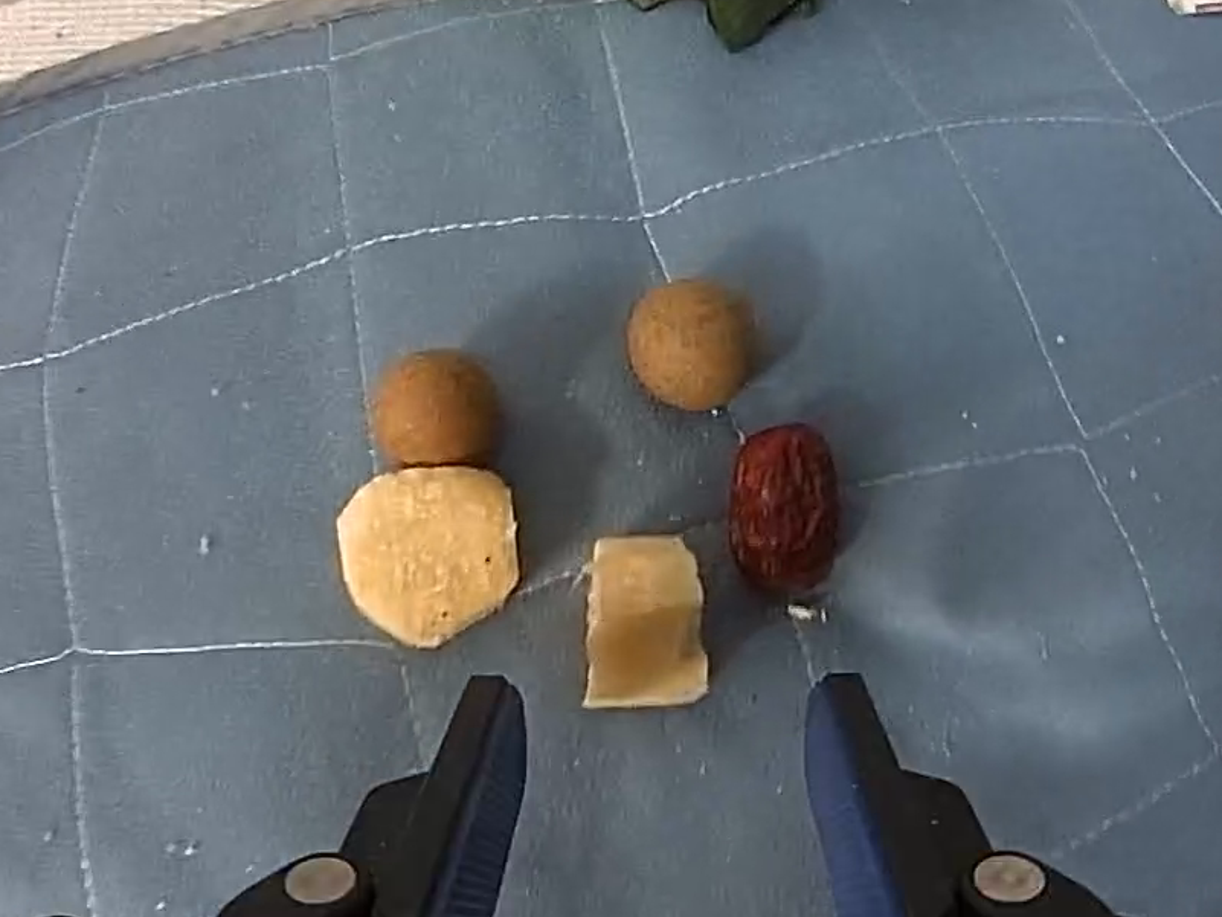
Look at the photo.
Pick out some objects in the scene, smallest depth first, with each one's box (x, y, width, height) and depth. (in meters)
1. brown round ball: [371, 349, 128, 118]; 0.147 m
2. dried red date: [728, 424, 111, 171]; 0.148 m
3. brown round ball: [627, 278, 127, 134]; 0.155 m

